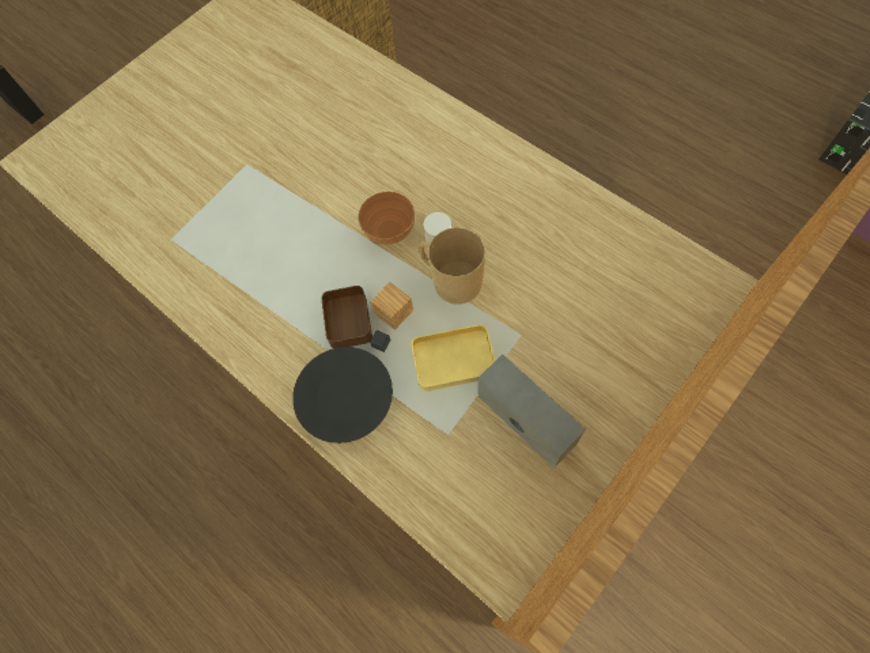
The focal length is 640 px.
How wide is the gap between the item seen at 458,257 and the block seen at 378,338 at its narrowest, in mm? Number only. 117
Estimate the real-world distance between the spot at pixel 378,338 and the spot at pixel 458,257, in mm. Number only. 209
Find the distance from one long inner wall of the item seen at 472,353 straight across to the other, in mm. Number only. 87
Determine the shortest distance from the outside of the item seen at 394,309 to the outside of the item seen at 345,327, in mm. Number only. 10
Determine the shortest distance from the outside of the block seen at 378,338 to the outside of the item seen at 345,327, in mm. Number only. 7
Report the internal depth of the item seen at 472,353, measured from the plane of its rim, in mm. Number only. 18
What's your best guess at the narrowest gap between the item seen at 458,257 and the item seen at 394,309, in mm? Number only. 50
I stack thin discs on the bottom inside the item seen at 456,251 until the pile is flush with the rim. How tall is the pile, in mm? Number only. 102
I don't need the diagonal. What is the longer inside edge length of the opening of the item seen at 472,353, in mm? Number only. 127
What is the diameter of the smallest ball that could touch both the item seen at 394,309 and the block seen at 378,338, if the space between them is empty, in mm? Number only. 20
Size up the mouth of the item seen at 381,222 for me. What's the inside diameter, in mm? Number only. 100
